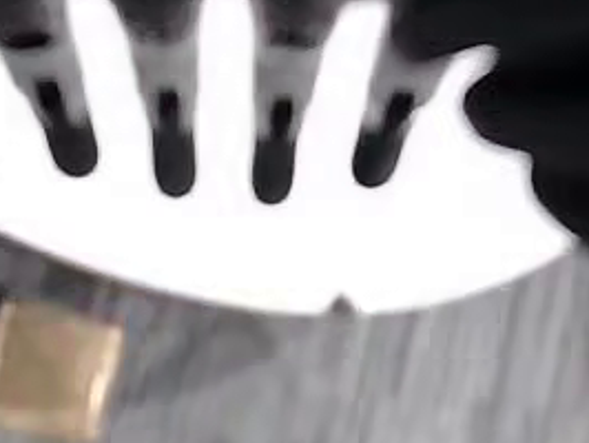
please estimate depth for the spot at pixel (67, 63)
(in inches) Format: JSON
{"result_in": 6}
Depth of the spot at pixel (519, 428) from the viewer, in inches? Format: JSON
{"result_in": 35}
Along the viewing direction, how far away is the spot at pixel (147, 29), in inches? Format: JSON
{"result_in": 5}
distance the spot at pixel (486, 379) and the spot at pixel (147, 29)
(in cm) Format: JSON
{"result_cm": 82}
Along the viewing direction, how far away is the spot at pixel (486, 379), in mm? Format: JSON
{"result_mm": 858}
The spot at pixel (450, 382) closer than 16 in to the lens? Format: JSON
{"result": false}
